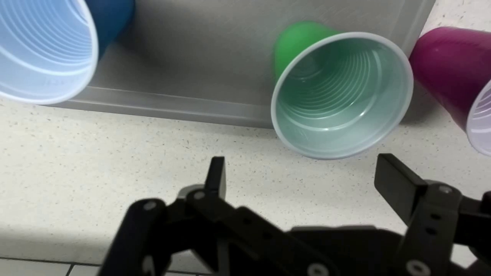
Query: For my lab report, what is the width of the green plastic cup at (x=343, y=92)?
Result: That'd be about 3.5 in.
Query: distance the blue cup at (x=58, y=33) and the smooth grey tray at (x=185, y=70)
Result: Approximately 4.3 in.
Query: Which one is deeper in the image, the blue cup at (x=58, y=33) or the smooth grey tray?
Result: I'd go with the smooth grey tray.
